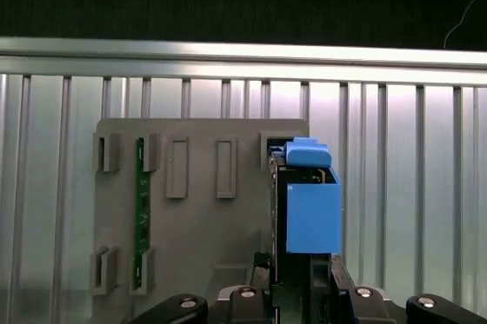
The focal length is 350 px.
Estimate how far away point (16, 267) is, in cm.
32.9
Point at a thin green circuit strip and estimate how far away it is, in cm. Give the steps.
Position in the image: (142, 230)
Opposite edges: (140, 286), (144, 140)
Apparent span = √((144 - 140)² + (286 - 140)²) = 146 px
True span ≈ 13.2 cm
Distance from the camera = focal length × true span / apparent span = 350 × 13.2 / 146 = 31.6 cm
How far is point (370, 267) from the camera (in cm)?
34.5
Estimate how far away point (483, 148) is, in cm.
35.4
